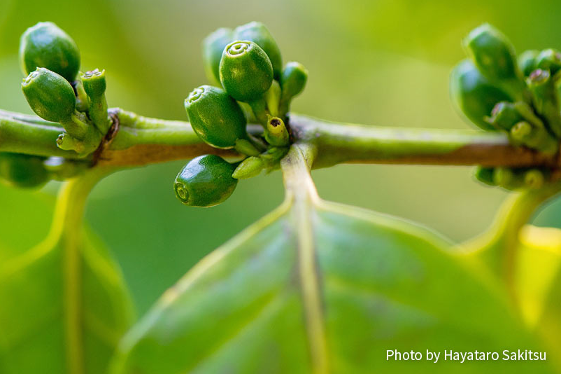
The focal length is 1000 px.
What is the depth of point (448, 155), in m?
0.116
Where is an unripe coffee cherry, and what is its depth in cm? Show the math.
Location: (495, 59)
Opposite edges: (475, 29), (521, 98)
Span in the image = √((521 − 475)² + (98 − 29)²) = 83 px
Actual span ≈ 1.0 cm
Depth = focal length × actual span / span in the image = 1000 × 1.0 / 83 = 12.0 cm
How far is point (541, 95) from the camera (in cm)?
11.8
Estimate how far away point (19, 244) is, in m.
0.150
